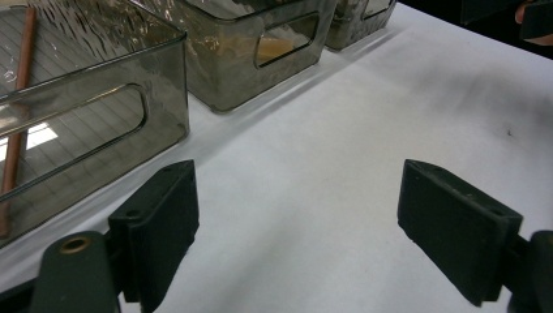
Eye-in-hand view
The distance from the camera to the spot at [474, 257] comes out to 72 millimetres.
Measured from the camera, the spot at [418, 240] is 93 millimetres away.
The spot at [174, 106] is at a depth of 176 millimetres.
As the crow flies, the spot at [235, 227] to the spot at [418, 240] is 103 millimetres.
The spot at [278, 157] sits 209 millimetres from the camera.
The distance from the camera to the spot at [283, 202] comes out to 183 millimetres.
The picture puts the spot at [339, 219] at a depth of 181 millimetres.
